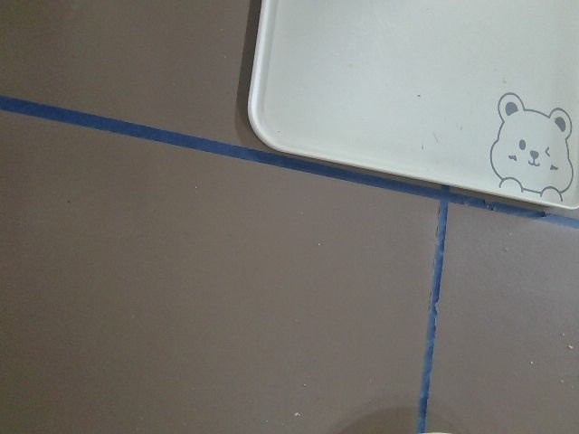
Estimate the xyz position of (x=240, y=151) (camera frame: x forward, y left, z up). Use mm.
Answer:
(337, 40, 54)

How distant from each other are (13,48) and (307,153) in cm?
22.2

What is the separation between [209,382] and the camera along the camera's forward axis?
32.2 cm

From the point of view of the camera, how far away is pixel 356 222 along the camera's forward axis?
36.9 centimetres

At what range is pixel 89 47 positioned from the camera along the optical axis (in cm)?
30.4

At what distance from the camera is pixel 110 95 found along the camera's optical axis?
307 millimetres

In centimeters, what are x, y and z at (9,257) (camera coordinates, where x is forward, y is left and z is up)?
(28.2, 18.9, -2.5)

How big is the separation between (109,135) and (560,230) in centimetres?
45.0

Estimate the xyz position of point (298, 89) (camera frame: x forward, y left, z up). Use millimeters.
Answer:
(353, -7, 110)

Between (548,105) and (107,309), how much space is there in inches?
18.50

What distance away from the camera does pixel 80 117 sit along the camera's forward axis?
300 millimetres

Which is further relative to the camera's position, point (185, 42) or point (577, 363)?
point (577, 363)

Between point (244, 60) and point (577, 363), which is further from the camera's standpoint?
point (577, 363)

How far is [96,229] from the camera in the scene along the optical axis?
0.300 metres

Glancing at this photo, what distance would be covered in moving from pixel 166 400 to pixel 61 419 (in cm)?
6.9

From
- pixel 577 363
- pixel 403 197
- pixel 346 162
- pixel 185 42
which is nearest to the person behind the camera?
pixel 185 42

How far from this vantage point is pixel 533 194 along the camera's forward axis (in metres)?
0.435

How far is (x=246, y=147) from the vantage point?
33.9 centimetres

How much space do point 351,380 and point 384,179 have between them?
178 mm

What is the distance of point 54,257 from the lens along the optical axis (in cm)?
29.1

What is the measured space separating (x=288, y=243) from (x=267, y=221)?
2.6 centimetres

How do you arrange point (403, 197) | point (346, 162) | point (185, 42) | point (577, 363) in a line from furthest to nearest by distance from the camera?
point (577, 363) > point (403, 197) > point (346, 162) > point (185, 42)

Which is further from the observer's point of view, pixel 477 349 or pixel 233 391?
pixel 477 349
